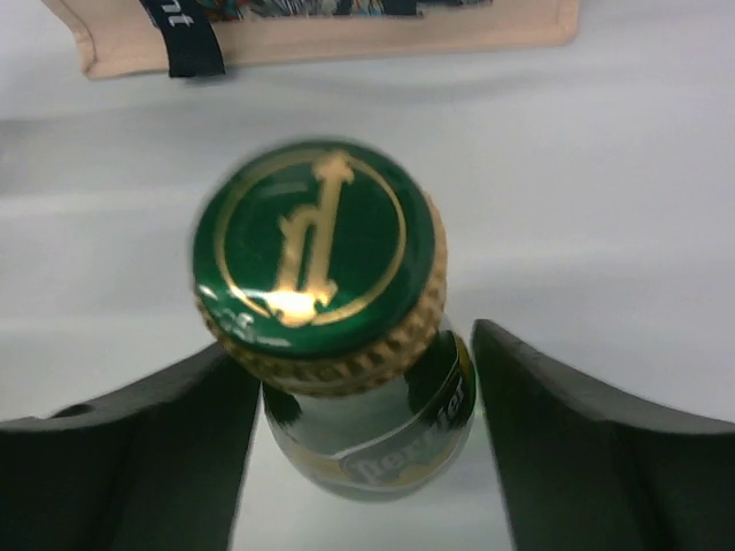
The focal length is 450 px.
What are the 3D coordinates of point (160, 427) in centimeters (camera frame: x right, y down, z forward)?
(-3.6, 2.6, 7.7)

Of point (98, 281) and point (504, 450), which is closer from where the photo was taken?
point (504, 450)

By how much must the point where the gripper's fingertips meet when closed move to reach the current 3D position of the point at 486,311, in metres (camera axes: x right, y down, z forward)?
(0.060, 0.001, 0.084)

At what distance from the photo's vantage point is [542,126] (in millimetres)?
276

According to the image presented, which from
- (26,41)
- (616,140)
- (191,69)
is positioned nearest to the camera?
(616,140)

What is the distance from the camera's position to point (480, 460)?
0.676 ft

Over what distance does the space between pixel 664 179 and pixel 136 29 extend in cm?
35.2

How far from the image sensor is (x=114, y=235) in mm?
263

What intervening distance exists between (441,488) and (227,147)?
0.230 meters

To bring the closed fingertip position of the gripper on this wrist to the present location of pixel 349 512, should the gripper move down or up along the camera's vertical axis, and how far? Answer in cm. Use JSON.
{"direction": "down", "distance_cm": 8.9}

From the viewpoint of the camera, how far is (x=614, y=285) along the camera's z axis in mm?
235

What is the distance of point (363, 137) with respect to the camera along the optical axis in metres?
0.279

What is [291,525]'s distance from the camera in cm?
20.0

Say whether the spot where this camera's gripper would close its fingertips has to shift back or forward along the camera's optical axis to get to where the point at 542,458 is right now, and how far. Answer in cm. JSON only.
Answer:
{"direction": "back", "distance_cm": 5.8}

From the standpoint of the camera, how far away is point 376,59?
0.998 ft

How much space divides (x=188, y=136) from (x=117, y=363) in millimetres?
148

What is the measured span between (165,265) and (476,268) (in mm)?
173

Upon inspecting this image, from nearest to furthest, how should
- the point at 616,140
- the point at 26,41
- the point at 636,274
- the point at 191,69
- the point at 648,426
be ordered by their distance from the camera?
the point at 648,426 → the point at 636,274 → the point at 616,140 → the point at 191,69 → the point at 26,41

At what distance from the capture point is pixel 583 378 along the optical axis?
9.5 cm

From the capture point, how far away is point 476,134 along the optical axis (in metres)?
0.276

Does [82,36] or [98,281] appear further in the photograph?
[82,36]

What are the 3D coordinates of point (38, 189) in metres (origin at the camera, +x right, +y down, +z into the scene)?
(-0.210, -0.055, 0.279)

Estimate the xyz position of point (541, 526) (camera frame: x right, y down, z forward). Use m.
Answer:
(0.035, 0.052, 0.092)

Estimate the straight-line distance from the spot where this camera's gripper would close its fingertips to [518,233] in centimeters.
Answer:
13.6

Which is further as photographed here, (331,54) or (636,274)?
(331,54)

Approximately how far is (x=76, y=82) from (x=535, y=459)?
371 mm
